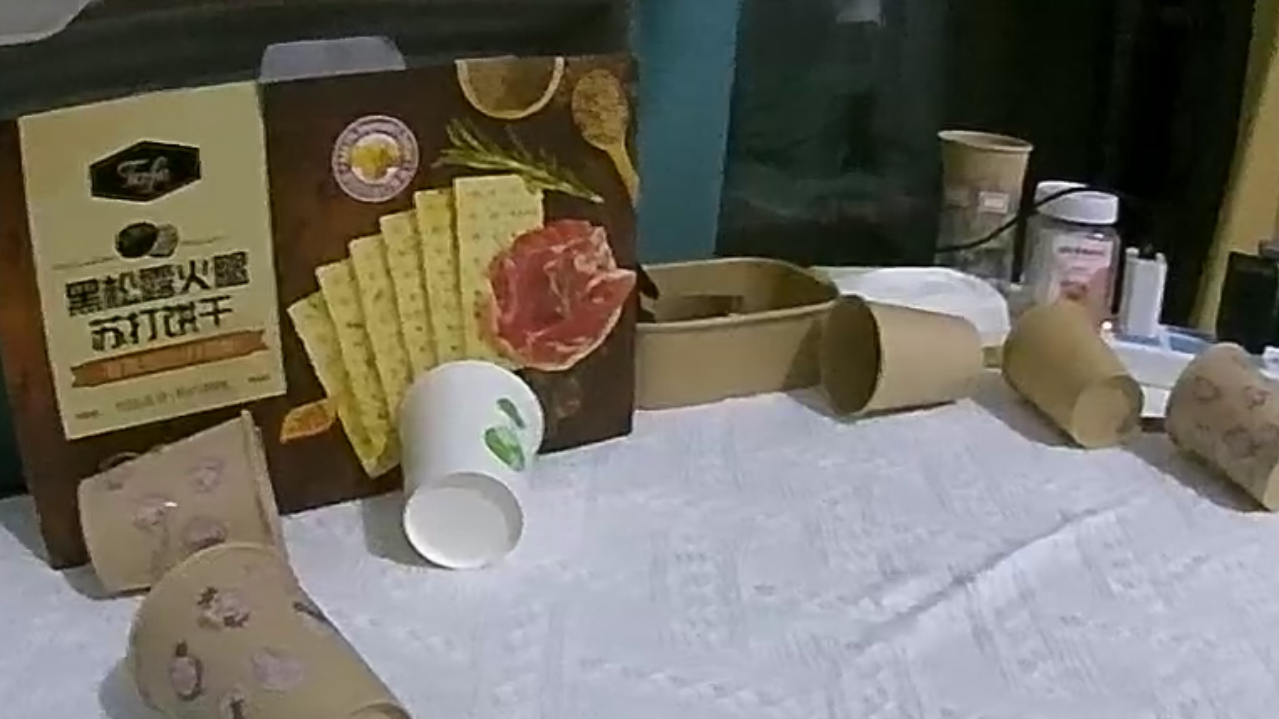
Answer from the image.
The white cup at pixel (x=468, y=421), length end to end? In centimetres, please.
10.3 centimetres.
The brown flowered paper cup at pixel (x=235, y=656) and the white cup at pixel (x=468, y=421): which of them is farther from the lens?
The white cup.
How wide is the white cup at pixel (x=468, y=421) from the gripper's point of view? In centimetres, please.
5.9 centimetres.
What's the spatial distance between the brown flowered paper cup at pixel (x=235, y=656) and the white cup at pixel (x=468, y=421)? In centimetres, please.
19.2 centimetres.
